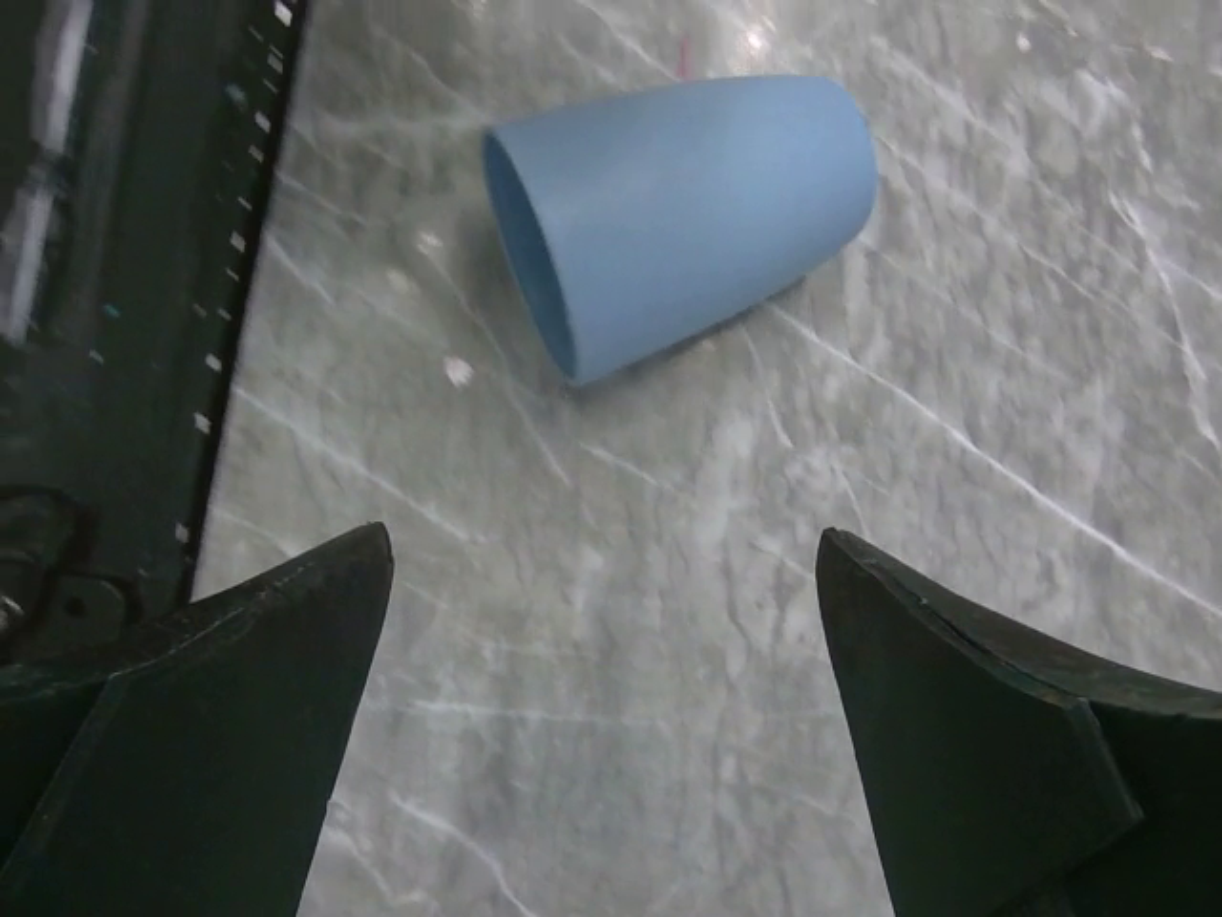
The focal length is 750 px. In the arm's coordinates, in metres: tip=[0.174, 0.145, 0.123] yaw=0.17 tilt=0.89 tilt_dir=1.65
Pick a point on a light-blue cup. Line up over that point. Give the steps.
Light-blue cup: pixel (655, 211)
Spot straight below the gripper: (576, 510)
Gap right in the image ≈ 0.017 m
Gap up in the image ≈ 0.083 m
Image right, in the arm's axes = (cos(yaw), sin(yaw)) = (cos(0.17), sin(0.17)) = (0.986, 0.169)
Image up, in the arm's axes = (-sin(yaw), cos(yaw)) = (-0.169, 0.986)
Move = gap right × image right + gap up × image up = 0.017 × (0.986, 0.169) + 0.083 × (-0.169, 0.986) = (0.003, 0.085) m
Target = tip + move = (0.174, 0.145) + (0.003, 0.085) = (0.177, 0.230) m
Distance to move = √(0.003² + 0.085²) = 0.085 m
Lined up already (within 0.02 m)? 0.085 ≥ 0.02, so no
